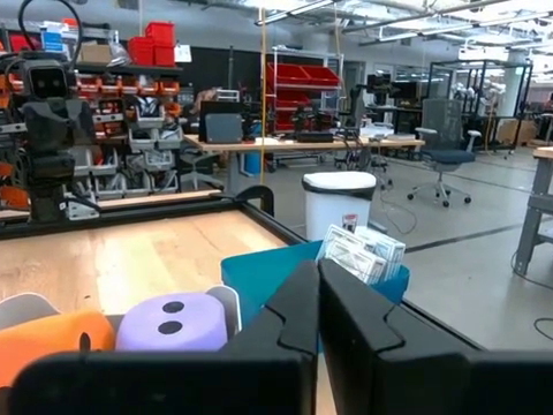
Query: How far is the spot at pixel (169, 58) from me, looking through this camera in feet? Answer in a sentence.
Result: That's 8 feet.
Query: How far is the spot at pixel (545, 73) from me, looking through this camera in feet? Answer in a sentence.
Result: That's 17 feet.
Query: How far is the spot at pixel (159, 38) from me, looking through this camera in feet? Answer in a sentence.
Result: That's 7 feet.
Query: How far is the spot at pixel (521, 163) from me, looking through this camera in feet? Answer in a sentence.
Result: That's 19 feet.
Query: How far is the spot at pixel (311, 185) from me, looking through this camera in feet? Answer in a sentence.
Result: That's 7 feet.
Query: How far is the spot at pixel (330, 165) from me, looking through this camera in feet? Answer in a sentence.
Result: That's 18 feet.
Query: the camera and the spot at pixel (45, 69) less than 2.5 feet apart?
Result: Yes.
